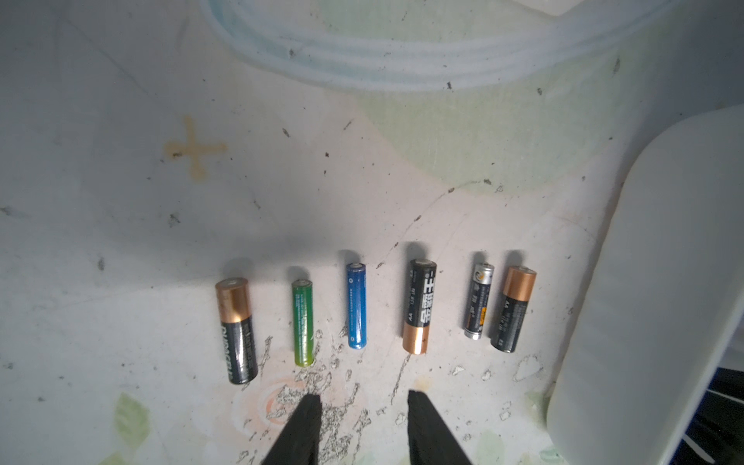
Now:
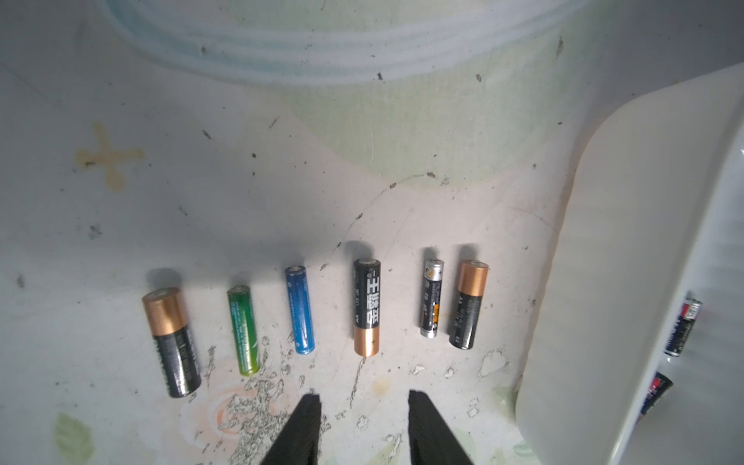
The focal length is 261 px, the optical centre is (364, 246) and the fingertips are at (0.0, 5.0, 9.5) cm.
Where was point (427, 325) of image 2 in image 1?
[473, 327]
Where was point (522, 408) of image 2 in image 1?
[554, 414]
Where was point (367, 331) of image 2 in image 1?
[419, 329]
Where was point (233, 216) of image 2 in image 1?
[302, 212]
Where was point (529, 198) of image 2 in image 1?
[576, 209]
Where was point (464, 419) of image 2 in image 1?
[496, 422]
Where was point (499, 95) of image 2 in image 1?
[557, 108]
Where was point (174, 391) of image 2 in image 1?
[236, 378]
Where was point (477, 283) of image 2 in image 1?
[524, 288]
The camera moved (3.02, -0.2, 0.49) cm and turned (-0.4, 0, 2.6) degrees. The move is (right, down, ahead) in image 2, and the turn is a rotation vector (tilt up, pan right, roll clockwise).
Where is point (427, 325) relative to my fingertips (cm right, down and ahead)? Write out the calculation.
In image 1: (473, 327)
Lens distortion: small
Without the rotation = (473, 327) rotated by (0.4, 0, -2.6) degrees = (476, 320)
Disparity in x = 476 - 427 = 49 px
Pixels from centre = 476 - 364 = 112 px
Depth = (focal length * move right - pixels from centre * move ahead) / disparity = (261 * 3.02 - 112 * 0.49) / 49 = (788.22 - 54.88) / 49 = 733.34 / 49 = 15.0 cm
Right of the camera: about 3.6 cm
Down from the camera: about 4.2 cm
Offset = (right, down, depth) - fingertips = (3.6, 4.2, 15.0) - (0.0, 5.0, 9.5) = (3.6, -0.8, 5.5) cm
Would the fingertips close on that exact spot? no
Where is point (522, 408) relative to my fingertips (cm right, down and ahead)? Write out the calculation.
In image 1: (554, 414)
Lens distortion: small
Without the rotation = (554, 414) rotated by (0.4, 0, -2.6) degrees = (561, 403)
Disparity in x = 561 - 522 = 39 px
Pixels from centre = 561 - 364 = 197 px
Depth = (focal length * move right - pixels from centre * move ahead) / disparity = (261 * 3.02 - 197 * 0.49) / 39 = (788.22 - 96.53) / 39 = 691.69 / 39 = 17.7 cm
Right of the camera: about 10.8 cm
Down from the camera: about 10.3 cm
Offset = (right, down, depth) - fingertips = (10.8, 10.3, 17.7) - (0.0, 5.0, 9.5) = (10.8, 5.3, 8.2) cm
Would the fingertips close on that exact spot? no
